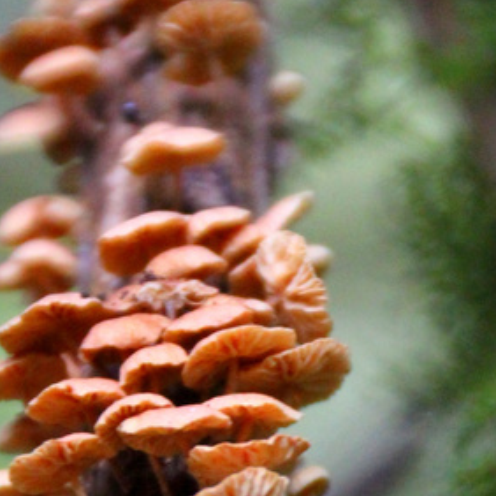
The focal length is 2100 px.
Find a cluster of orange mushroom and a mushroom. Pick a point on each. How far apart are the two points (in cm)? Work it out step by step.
Cluster of orange mushroom: at (213, 452), depth ~ 20.0 cm
Mushroom: at (245, 456), depth ~ 20.2 cm
Offset in the image plane ~ 0.3 cm
Depth offset = 20.2 - 20.0 = 0.2 cm
Straight-line distance = sqrt(offset in the image plane**2 + depth offset**2) = sqrt(0.3**2 + 0.2**2) = 0.4 cm
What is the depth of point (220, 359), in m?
0.209
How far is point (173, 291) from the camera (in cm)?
21.6
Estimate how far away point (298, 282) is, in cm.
21.4
